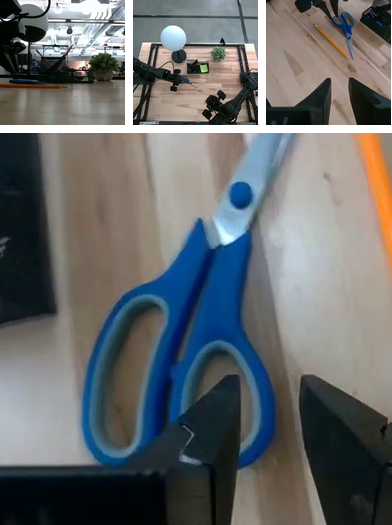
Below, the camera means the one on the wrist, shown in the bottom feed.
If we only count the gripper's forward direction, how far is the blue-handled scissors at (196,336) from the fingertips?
3.7 cm
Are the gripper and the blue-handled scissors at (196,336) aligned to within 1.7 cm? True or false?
False
